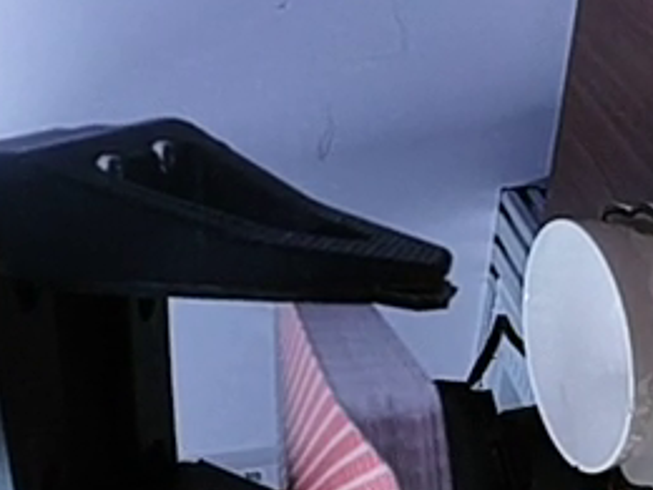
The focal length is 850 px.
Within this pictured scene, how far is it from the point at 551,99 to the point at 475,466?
28.1cm

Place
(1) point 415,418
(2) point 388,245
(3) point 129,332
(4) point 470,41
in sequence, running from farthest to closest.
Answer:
(4) point 470,41 → (3) point 129,332 → (2) point 388,245 → (1) point 415,418

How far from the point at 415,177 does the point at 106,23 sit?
24.5cm

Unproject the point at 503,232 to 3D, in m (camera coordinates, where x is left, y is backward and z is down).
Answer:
(-0.137, -0.650, -0.009)

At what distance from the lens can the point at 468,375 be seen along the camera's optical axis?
74.6 centimetres

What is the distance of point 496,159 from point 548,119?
49 mm

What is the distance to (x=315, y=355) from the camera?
12.1cm

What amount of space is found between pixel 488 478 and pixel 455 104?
26.5 cm

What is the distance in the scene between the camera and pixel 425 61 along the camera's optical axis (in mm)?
560

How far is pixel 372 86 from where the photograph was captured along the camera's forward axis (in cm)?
56.8

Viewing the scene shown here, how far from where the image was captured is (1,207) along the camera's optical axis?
143mm

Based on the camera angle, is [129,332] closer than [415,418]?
No

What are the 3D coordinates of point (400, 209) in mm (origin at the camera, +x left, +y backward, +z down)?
(-55, -633, -26)

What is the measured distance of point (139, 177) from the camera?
166mm

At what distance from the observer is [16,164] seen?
0.142 m

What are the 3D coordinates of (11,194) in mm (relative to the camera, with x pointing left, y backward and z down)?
(55, -142, -8)

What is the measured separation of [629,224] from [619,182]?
104 mm

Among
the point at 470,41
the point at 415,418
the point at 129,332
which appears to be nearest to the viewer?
the point at 415,418

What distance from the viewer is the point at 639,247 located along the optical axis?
13.44 inches

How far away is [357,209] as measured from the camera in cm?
62.9

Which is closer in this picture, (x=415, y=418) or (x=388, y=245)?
(x=415, y=418)

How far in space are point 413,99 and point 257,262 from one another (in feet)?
1.487

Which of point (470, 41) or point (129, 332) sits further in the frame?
point (470, 41)
